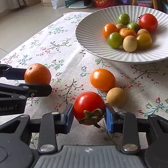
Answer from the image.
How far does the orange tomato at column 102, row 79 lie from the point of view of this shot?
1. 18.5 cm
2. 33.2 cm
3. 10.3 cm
1. 18.5 cm
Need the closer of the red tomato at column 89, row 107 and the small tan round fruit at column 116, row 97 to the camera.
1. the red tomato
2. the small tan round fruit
1. the red tomato
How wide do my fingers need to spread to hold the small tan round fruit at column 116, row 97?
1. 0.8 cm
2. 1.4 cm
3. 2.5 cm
3. 2.5 cm
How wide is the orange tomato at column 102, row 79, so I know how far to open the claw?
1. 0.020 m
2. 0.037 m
2. 0.037 m
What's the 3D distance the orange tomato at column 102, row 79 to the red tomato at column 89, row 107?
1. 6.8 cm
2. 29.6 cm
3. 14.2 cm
1. 6.8 cm
